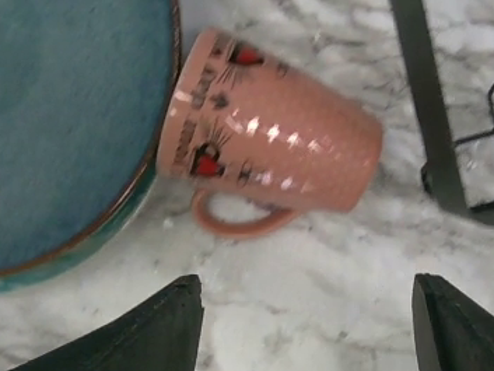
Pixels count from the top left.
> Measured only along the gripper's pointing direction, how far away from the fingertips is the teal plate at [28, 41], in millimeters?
In the pointing direction, the distance still to close between the jaws and the teal plate at [28, 41] is 132 mm.
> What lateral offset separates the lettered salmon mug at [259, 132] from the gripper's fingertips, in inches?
The TCP must translate sideways to align with the lettered salmon mug at [259, 132], by 0.9 in to the left.
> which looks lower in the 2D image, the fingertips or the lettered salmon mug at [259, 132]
The fingertips are lower in the 2D image.
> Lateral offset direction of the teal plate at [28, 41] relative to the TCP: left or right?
Measured against the claw, the teal plate at [28, 41] lies left.
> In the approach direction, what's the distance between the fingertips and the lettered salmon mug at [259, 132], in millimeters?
The fingertips would draw level with the lettered salmon mug at [259, 132] after a forward move of 87 mm.
